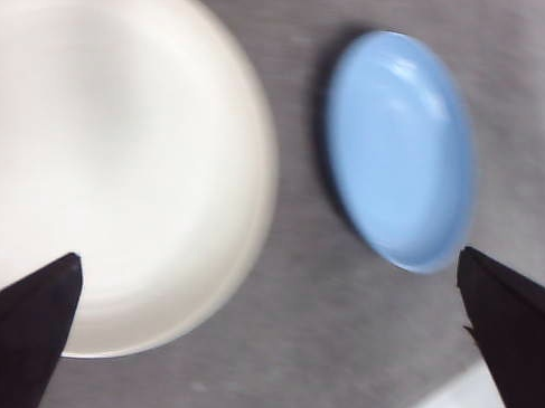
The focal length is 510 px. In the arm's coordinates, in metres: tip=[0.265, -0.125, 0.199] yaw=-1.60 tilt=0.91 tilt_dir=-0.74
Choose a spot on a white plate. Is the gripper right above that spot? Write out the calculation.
White plate: at (75, 143)
Spot straight below the gripper: (46, 280)
Offset right in the picture ~ 0.005 m
Offset up in the picture ~ 0.070 m
Picture right, in the arm's axes = (cos(yaw), sin(yaw)) = (cos(-1.60), sin(-1.60)) = (-0.029, -1.000)
Picture up, in the arm's axes = (-sin(yaw), cos(yaw)) = (1.000, -0.029)
Move = offset right * picture right + offset up * picture up = 0.005 * (-0.029, -1.000) + 0.070 * (1.000, -0.029) = (0.070, -0.007) m
Target = tip + move = (0.265, -0.125) + (0.070, -0.007) = (0.335, -0.132) m
Length of the move = sqrt(0.070**2 + (-0.007)**2) = 0.070 m
Lined up (within 0.02 m)? 0.070 >= 0.02, so no
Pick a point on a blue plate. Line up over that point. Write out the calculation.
Blue plate: at (401, 148)
Spot straight below the gripper: (46, 280)
Offset right in the picture ~ 0.288 m
Offset up in the picture ~ 0.116 m
Picture right, in the arm's axes = (cos(yaw), sin(yaw)) = (cos(-1.60), sin(-1.60)) = (-0.029, -1.000)
Picture up, in the arm's axes = (-sin(yaw), cos(yaw)) = (1.000, -0.029)
Move = offset right * picture right + offset up * picture up = 0.288 * (-0.029, -1.000) + 0.116 * (1.000, -0.029) = (0.108, -0.291) m
Target = tip + move = (0.265, -0.125) + (0.108, -0.291) = (0.373, -0.416) m
Length of the move = sqrt(0.108**2 + (-0.291)**2) = 0.310 m
Lined up before moving (within 0.02 m)? 0.310 >= 0.02, so no
